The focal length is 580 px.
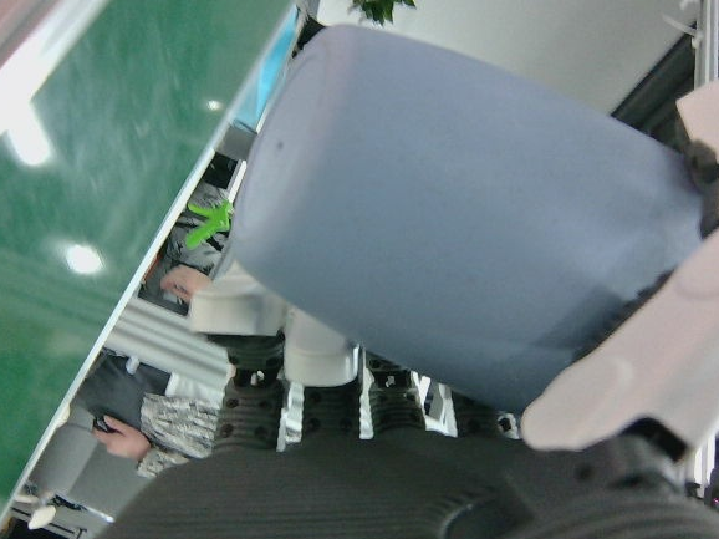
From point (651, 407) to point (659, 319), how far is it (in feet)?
0.051

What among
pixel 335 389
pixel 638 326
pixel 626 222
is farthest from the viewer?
pixel 335 389

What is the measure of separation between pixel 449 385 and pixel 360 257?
43 mm

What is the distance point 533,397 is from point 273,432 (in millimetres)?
72

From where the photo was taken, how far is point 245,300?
5.99 inches

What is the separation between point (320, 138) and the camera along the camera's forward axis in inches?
4.26

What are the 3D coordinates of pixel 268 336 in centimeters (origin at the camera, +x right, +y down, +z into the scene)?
(-2.7, 1.9, 16.6)

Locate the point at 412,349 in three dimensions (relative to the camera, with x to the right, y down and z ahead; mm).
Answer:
(12, 18, 127)

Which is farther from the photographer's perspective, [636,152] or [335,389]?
[335,389]

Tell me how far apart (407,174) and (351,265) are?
21 mm

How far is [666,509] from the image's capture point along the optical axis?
2.80 inches

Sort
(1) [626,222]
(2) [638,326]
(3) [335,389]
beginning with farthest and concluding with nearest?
(3) [335,389] > (1) [626,222] > (2) [638,326]

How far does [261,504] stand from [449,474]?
3.2 cm

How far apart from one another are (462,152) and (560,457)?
5.6 cm

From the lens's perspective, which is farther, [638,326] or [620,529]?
[638,326]

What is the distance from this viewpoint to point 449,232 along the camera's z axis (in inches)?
4.31

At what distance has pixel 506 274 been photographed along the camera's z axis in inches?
4.37

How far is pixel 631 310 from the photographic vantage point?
10.2 centimetres

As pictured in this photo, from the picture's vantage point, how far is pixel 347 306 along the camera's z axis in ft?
0.407

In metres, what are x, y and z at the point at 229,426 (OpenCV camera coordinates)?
(-0.037, 0.044, 0.162)

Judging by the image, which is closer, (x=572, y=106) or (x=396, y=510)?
(x=396, y=510)

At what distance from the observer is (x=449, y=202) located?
108 mm

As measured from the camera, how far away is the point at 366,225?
0.111 m
